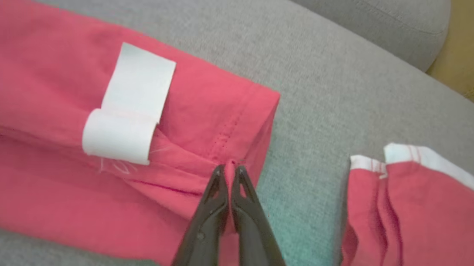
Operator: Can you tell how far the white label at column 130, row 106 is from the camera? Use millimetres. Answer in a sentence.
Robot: From the viewpoint of this photo, the white label at column 130, row 106 is 101 mm away.
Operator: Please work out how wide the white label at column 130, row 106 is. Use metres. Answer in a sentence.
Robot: Edge to edge, the white label at column 130, row 106 spans 0.027 m.
